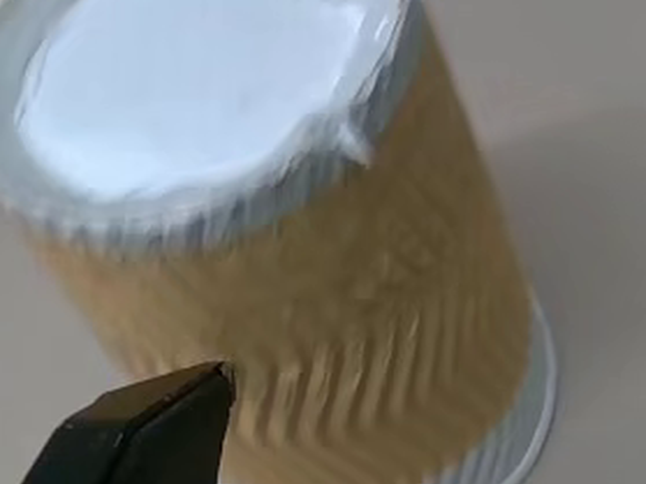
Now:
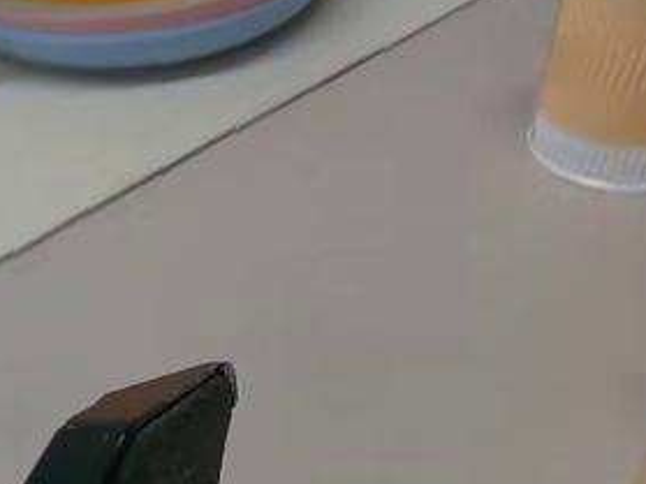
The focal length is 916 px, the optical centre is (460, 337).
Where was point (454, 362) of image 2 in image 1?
out of view
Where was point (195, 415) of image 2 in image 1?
on the gripper
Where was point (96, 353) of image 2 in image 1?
out of view
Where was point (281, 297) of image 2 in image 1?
out of view
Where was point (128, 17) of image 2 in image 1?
out of view
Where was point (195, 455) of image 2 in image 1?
on the gripper
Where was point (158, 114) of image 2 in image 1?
out of view
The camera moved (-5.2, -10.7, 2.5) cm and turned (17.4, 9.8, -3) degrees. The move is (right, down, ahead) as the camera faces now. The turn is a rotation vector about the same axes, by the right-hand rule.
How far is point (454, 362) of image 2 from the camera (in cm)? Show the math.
Same point in image 1: out of view, so can't triangulate
Estimated depth: about 28.3 cm
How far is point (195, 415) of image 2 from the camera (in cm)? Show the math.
Same point in image 1: it moves with the camera, so can't triangulate
Estimated depth: about 8.9 cm
